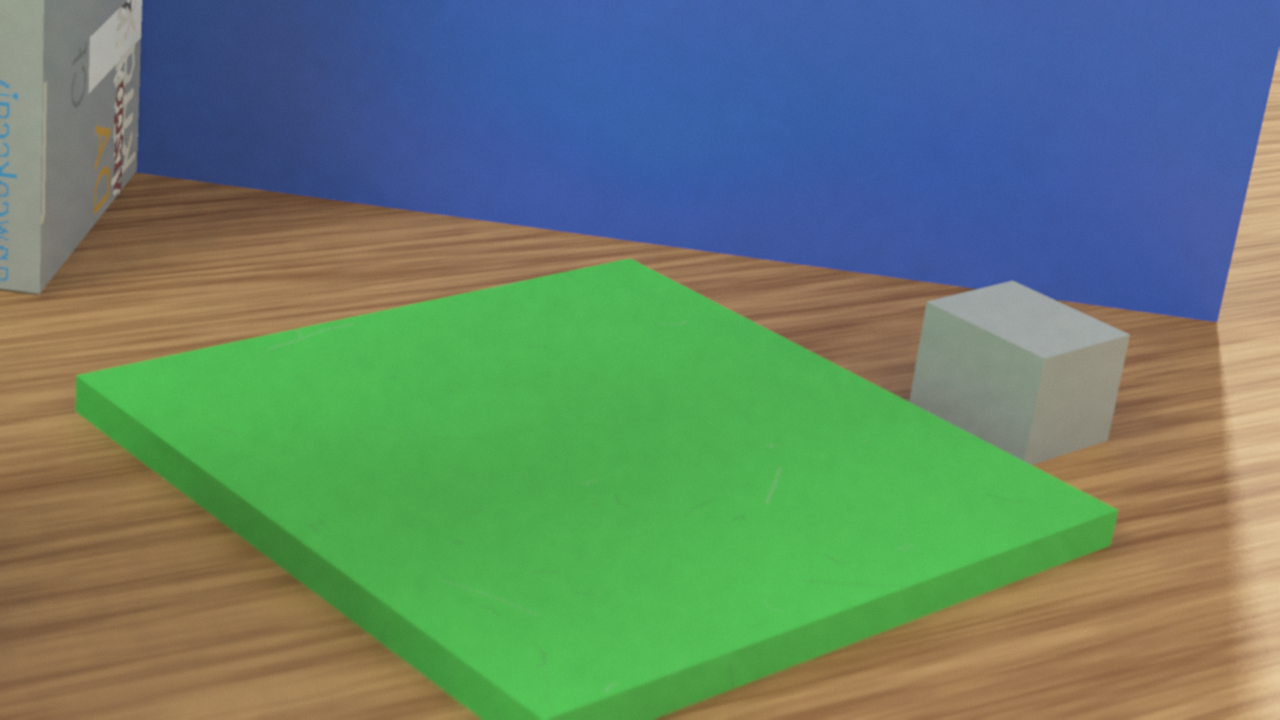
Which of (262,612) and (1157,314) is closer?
(262,612)

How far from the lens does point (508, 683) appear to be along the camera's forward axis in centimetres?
27.4

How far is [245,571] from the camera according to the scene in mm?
302

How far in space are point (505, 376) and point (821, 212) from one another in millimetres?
91

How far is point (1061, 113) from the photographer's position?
0.411 metres

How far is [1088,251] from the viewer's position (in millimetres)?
420

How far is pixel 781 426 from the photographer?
348mm

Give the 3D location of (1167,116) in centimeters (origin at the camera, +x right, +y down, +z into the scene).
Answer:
(9.1, -4.2, 40.9)

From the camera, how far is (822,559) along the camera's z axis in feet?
1.020

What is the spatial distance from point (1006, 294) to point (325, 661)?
138mm

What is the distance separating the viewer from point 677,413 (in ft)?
1.141

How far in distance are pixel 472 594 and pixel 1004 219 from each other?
0.531 ft

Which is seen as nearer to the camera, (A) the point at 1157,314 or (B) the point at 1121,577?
(B) the point at 1121,577

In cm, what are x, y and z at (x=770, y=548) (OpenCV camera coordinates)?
(1.7, 2.5, 31.2)

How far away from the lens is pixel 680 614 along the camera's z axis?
0.293m

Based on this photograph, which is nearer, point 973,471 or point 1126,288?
point 973,471

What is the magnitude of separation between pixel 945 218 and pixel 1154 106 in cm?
4.1
